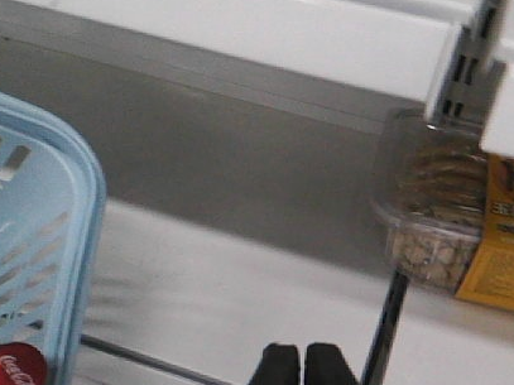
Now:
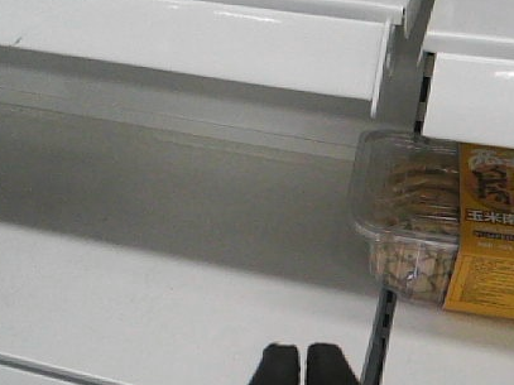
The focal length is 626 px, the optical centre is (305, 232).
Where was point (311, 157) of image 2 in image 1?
[332, 126]
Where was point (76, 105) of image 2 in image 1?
[94, 51]
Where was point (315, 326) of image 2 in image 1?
[325, 304]
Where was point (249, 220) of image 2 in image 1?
[265, 188]
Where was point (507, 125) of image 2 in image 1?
out of view
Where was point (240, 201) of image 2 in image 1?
[257, 167]
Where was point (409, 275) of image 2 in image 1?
[425, 261]
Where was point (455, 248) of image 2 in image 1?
[476, 240]
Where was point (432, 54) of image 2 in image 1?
[503, 64]
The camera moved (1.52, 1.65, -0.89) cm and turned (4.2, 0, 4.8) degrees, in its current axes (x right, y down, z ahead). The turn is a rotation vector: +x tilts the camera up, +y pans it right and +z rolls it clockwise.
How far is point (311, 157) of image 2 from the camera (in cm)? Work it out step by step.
In image 1: (332, 126)
Lens distortion: small
Corrected for the turn = (332, 126) rotated by (-4.2, 0, -4.8) degrees = (325, 171)
Disparity in x = 325 - 311 = 14 px
Pixels from centre = 325 - 305 = 20 px
Depth = (focal length * move right - pixels from centre * move ahead) / disparity = (626 * 1.52 - 20 * (-0.89)) / 14 = (951.52 - (-17.8)) / 14 = 969.32 / 14 = 69.2 cm
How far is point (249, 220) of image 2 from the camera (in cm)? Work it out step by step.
In image 1: (265, 188)
Lens distortion: small
Corrected for the turn = (265, 188) rotated by (-4.2, 0, -4.8) degrees = (263, 237)
Disparity in y = 237 - 220 = 17 px
Pixels from centre = 237 - 232 = 5 px
Depth = (focal length * move down - pixels from centre * move ahead) / disparity = (626 * 1.65 - 5 * (-0.89)) / 17 = (1032.9 - (-4.45)) / 17 = 1037.35 / 17 = 61.0 cm
